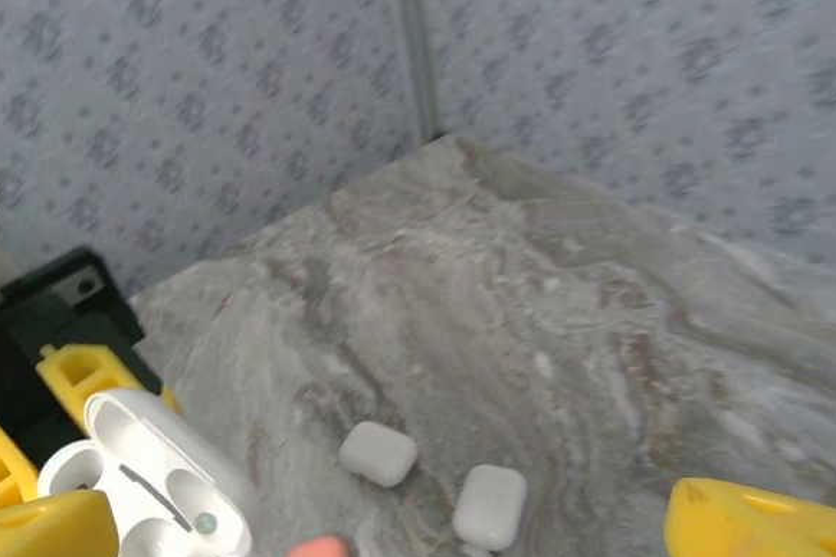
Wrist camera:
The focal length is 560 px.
To put the lid at the image centre by turning the camera, should the camera turn left or right?
left
If the gripper moved a little to the left in this view, would it get closer to the lid?
yes
To push the charging case at (183, 505) aside, should the gripper travel along the left or right part of the frame?
left
